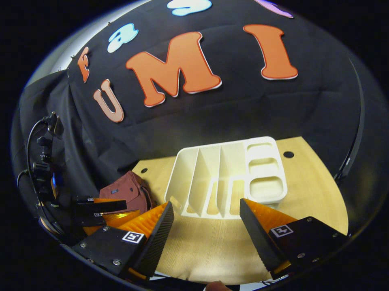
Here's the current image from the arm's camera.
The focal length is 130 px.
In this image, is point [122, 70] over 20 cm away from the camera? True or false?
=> true
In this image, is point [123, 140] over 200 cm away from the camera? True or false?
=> false
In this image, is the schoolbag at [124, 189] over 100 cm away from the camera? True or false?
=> false
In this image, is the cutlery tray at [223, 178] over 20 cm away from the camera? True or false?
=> true
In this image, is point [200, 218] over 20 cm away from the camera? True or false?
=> true
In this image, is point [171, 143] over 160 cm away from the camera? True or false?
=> false
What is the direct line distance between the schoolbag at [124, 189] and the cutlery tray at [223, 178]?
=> approx. 46.4 cm
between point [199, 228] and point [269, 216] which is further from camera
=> point [199, 228]
